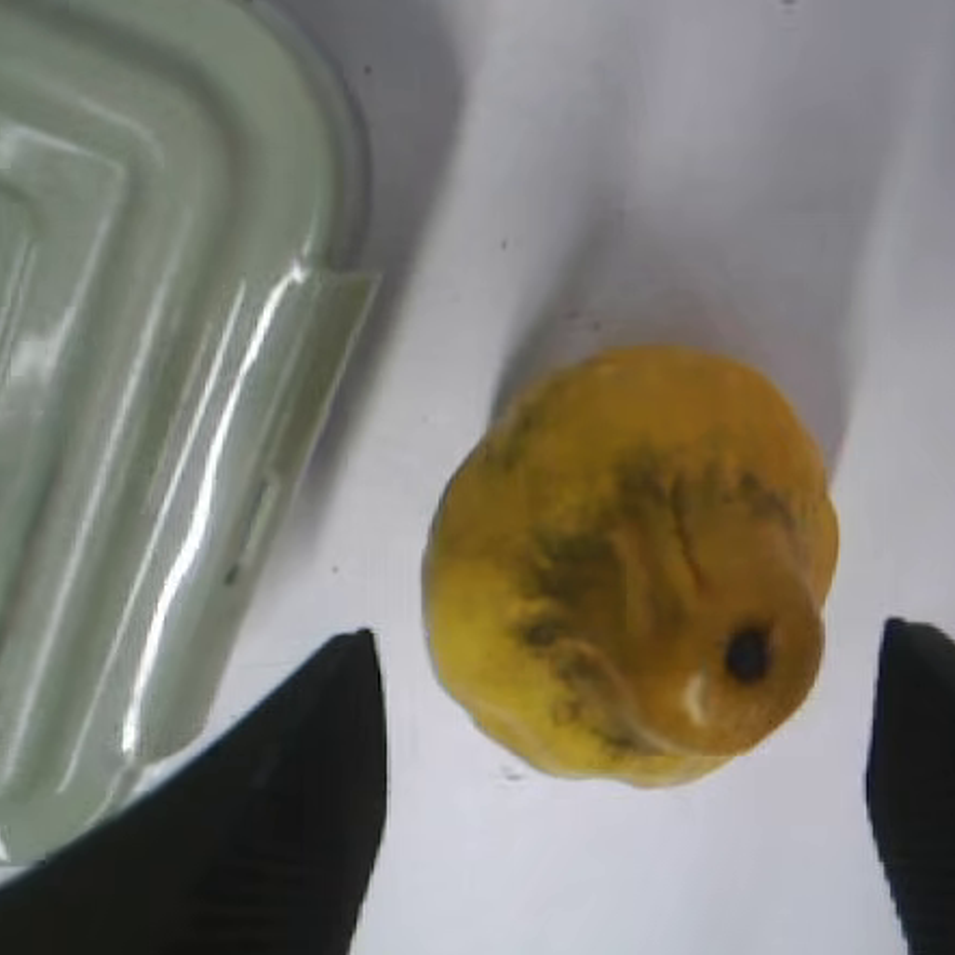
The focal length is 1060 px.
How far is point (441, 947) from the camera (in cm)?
24.1
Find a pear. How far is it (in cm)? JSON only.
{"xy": [621, 571], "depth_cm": 13.4}
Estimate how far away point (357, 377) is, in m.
0.208
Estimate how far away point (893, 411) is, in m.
0.204
